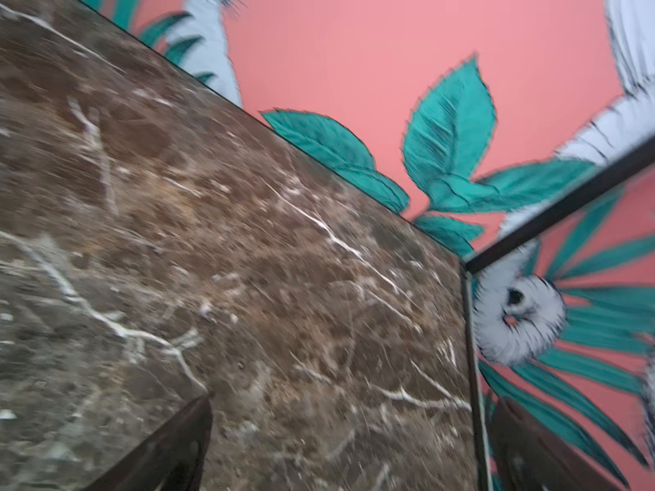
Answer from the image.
What's farther from the viewpoint: the spot at [84, 332] or the spot at [432, 190]? Format: JSON
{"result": "spot at [432, 190]"}
How far is the spot at [188, 346] from where the picture was taken in centimeters? Format: JSON
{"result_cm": 28.0}
how far apart the spot at [188, 346] and the spot at [432, 190]
Measure in centimeters. Format: JSON
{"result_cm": 48.6}
Do you think the spot at [486, 197] or the spot at [307, 286] is closer to the camera? Format: JSON
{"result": "spot at [307, 286]"}
